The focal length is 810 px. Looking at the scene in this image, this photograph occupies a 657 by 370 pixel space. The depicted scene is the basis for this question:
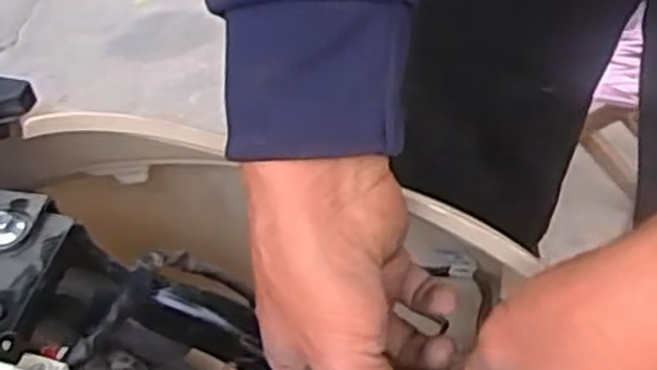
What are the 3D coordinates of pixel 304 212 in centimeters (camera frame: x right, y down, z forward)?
(-0.9, 1.0, 29.4)

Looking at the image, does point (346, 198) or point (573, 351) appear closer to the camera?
point (573, 351)

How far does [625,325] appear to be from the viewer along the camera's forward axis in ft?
0.86

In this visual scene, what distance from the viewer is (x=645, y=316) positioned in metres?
0.26

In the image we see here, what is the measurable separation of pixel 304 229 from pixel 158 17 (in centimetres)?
156.1

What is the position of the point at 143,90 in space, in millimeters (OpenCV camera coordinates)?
(-347, -175, 1519)

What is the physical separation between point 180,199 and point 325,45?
236 millimetres

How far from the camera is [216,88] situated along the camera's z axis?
1565mm

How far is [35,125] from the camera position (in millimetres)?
347

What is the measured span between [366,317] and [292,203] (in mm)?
52

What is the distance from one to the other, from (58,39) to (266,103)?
57.74 inches

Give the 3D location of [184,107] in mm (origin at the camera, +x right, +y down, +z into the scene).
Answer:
(-271, -144, 1519)

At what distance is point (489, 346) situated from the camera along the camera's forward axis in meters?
0.30

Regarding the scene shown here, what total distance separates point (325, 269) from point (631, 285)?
10.4cm

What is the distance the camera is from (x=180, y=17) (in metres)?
1.78

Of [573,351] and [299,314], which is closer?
[573,351]

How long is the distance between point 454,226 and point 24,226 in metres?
0.18

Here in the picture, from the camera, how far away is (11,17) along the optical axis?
1.72m

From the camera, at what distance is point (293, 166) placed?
0.29 m

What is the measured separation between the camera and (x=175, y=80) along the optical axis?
1.54 meters
